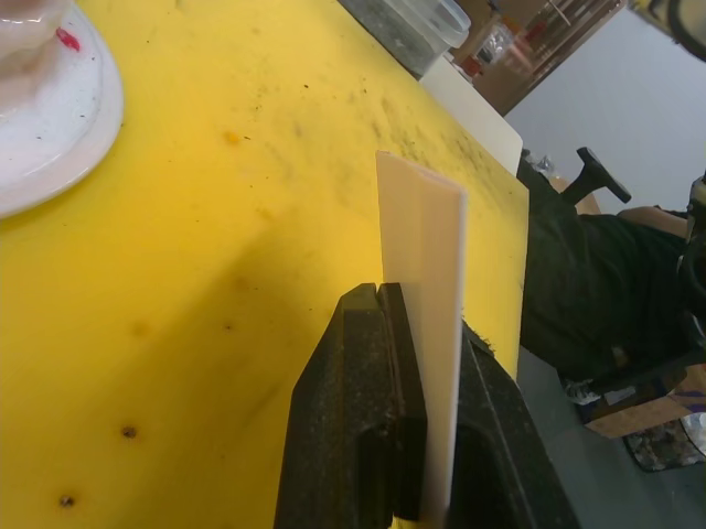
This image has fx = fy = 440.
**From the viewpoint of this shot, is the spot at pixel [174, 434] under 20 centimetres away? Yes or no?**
Yes

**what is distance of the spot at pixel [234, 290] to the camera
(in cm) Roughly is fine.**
12 centimetres

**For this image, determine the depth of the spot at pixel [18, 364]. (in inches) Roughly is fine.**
3 inches

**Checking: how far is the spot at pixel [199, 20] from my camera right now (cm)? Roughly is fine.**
18 centimetres

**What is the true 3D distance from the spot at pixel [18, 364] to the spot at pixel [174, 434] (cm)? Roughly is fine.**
3 centimetres

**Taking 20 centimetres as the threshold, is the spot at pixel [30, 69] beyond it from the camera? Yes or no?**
No

